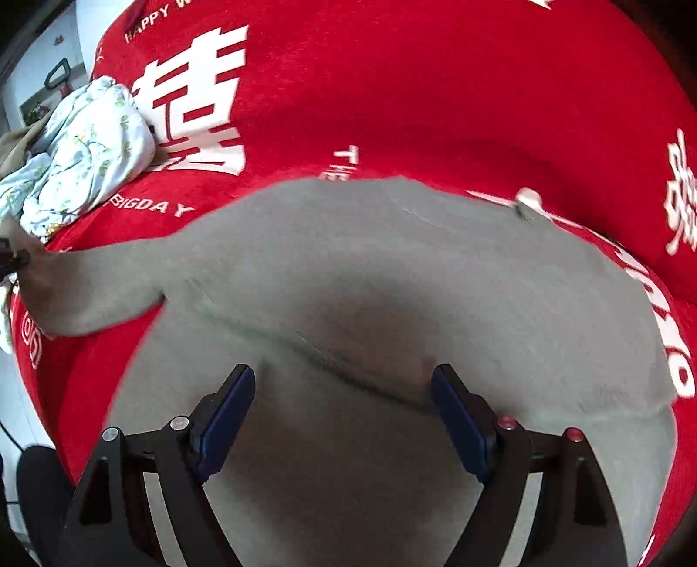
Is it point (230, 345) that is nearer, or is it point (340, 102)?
point (230, 345)

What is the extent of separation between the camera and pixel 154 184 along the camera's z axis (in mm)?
350

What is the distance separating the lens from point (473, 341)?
0.461 ft

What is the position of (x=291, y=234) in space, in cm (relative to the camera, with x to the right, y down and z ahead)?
(-4.0, -5.0, 20.5)

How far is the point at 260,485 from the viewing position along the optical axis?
0.099 meters

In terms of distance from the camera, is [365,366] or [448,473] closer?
[448,473]

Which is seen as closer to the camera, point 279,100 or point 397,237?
point 397,237

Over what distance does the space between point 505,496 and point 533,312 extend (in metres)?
0.147

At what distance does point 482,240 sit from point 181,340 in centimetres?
23.9

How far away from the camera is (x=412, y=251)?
7.58 inches

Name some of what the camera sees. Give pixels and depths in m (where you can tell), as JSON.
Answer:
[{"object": "blue flowery cloth", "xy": [87, 148]}, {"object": "red cloth", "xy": [435, 87], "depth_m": 0.216}]

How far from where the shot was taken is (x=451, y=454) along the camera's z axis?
4.07 inches

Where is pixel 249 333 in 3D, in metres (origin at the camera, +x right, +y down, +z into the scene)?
(-0.053, 0.020, 0.147)

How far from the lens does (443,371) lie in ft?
0.342

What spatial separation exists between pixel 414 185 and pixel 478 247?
0.371ft

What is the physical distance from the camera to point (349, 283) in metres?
0.171

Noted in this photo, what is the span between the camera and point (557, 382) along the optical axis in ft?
0.383

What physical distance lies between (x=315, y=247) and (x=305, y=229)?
0.99 inches
